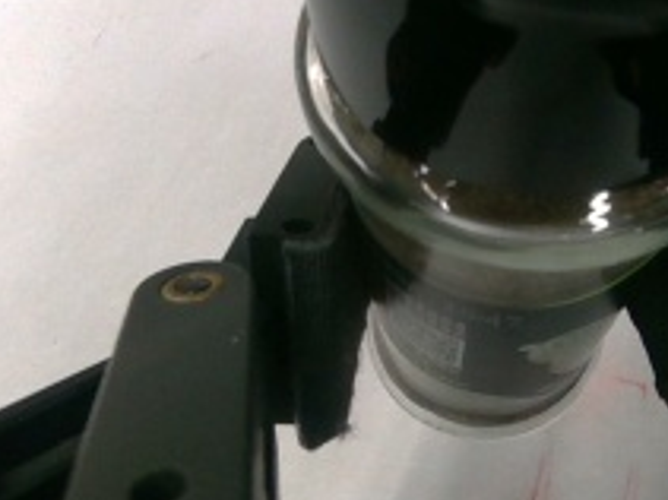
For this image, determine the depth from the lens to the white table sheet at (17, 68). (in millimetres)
about 231 mm

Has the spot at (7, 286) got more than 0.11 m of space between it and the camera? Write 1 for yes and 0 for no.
1

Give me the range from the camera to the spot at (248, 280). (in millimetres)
about 79 mm

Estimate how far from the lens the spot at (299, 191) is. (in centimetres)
about 9.0 cm

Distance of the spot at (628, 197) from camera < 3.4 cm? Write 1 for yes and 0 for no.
0

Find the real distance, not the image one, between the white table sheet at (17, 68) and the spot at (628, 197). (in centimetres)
about 21.9 cm

